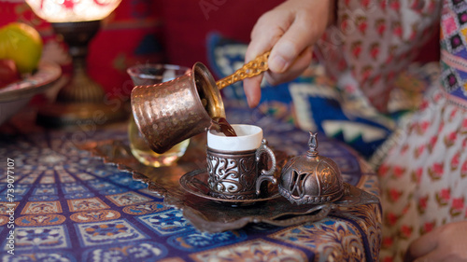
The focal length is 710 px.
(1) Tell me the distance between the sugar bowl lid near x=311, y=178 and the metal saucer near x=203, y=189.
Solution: Somewhere around 12.6 centimeters.
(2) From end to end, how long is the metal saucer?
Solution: 11.0 centimeters.
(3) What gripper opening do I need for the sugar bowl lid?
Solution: It's about 7.2 centimeters across.
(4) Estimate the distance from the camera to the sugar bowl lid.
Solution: 71.0 centimeters or so.
